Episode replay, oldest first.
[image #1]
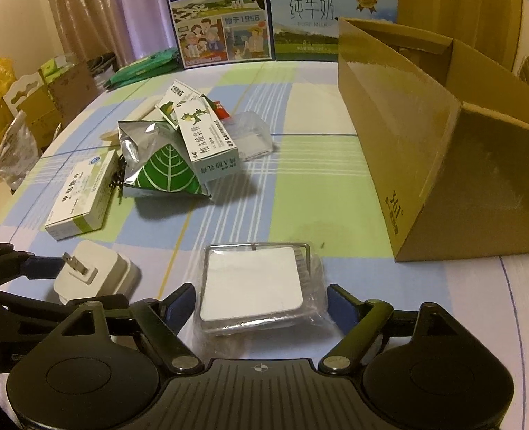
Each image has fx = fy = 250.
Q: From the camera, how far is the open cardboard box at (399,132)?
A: 6.3 inches
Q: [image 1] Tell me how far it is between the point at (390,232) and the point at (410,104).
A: 4.0 inches
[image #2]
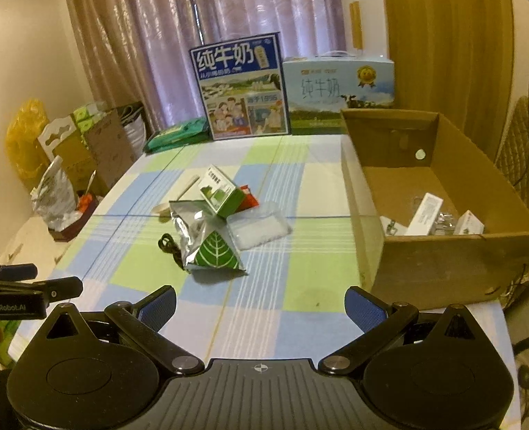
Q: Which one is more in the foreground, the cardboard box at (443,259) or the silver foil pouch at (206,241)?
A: the cardboard box
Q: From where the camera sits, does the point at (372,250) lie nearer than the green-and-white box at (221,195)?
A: yes
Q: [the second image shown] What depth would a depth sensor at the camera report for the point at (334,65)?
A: 20.6 inches
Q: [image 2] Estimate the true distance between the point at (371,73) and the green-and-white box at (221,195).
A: 17.8 inches
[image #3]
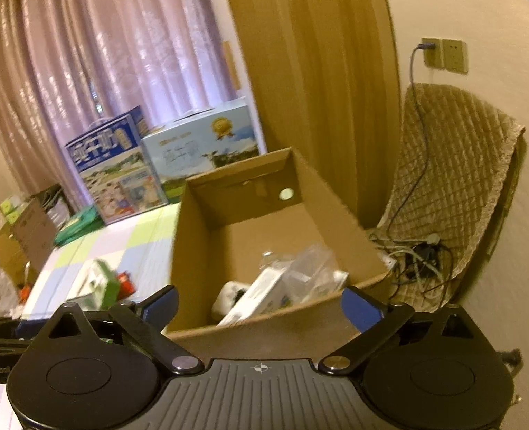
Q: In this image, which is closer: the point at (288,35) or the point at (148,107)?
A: the point at (288,35)
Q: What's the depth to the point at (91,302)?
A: 15.5 inches
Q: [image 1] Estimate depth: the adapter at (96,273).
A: 6.3 inches
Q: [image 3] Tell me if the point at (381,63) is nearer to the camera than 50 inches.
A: yes
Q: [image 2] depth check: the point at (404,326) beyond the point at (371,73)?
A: no
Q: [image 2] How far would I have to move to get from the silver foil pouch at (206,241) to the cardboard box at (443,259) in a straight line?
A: 11.7 inches
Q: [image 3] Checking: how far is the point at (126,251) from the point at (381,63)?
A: 36.7 inches
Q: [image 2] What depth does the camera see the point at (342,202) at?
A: 17.5 inches
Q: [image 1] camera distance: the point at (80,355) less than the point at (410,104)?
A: yes
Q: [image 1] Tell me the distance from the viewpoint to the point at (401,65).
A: 5.3 inches
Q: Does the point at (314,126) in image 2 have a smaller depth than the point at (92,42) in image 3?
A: yes
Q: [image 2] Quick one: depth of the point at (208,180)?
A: 19.2 inches
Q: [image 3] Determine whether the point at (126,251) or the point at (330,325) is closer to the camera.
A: the point at (330,325)
